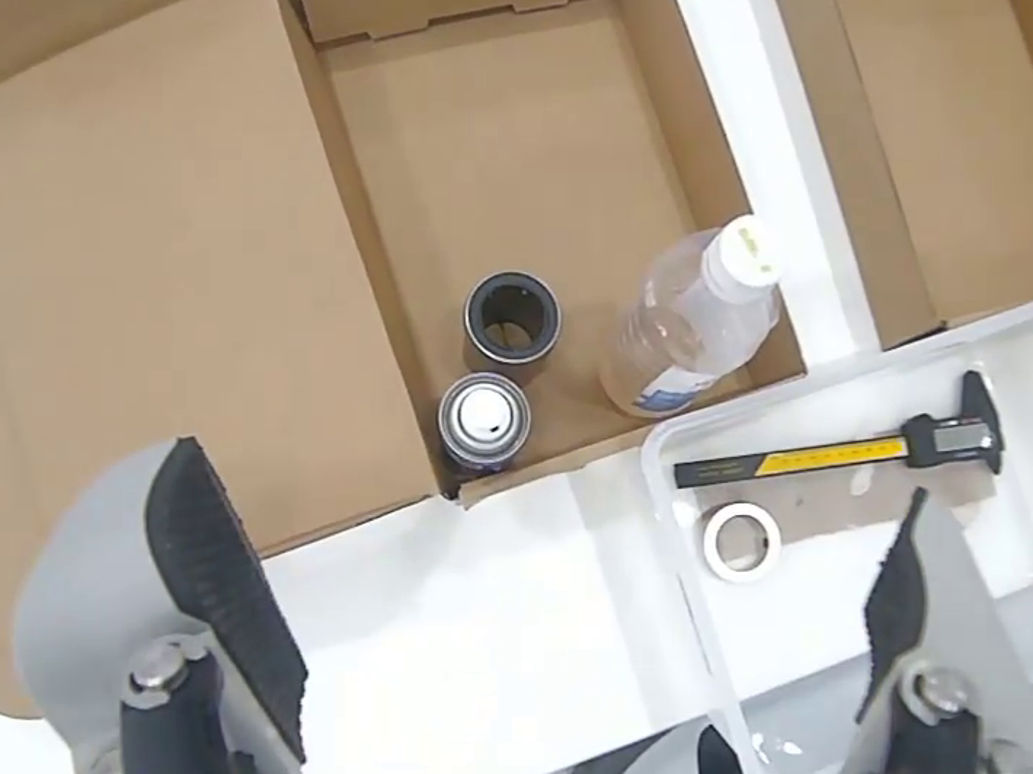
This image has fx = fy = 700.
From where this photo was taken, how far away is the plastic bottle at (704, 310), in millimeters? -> Roughly 296 mm
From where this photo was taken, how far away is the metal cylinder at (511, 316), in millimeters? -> Roughly 391 mm
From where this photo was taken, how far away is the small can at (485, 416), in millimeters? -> Roughly 324 mm
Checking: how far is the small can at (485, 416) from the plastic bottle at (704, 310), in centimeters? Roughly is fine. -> Roughly 11 cm
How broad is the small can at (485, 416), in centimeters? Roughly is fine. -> Roughly 4 cm
